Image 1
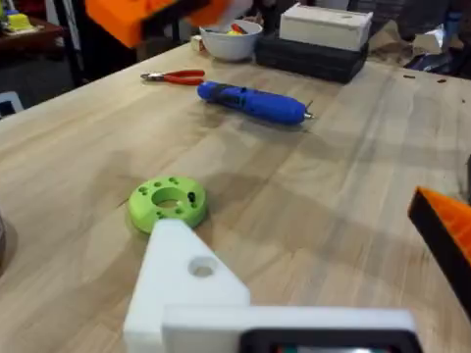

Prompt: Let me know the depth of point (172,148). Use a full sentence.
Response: The range from the camera to point (172,148) is 539 mm.

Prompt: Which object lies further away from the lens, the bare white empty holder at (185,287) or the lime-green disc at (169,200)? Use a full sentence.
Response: Given the bare white empty holder at (185,287) and the lime-green disc at (169,200), the farther one from the lens is the lime-green disc.

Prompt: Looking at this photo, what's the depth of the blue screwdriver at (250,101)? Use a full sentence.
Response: The blue screwdriver at (250,101) lies at roughly 609 mm from the camera.

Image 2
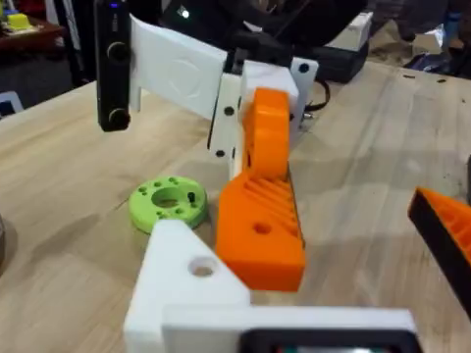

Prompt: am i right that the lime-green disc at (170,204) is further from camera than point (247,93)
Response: yes

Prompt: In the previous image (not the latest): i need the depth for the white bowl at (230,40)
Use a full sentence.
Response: The camera depth at the white bowl at (230,40) is 809 mm.

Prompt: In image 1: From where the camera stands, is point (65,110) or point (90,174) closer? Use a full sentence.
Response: Measured from the camera, the closer of point (65,110) and point (90,174) is point (90,174).

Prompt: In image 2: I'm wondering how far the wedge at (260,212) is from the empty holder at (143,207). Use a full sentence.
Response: The empty holder at (143,207) and the wedge at (260,212) are 254 mm apart.

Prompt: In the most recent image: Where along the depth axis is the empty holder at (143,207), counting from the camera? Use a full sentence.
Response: The empty holder at (143,207) is at a depth of 397 mm.

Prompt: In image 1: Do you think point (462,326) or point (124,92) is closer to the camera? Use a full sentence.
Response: Depth-wise, of point (462,326) and point (124,92), the nearer is point (462,326).

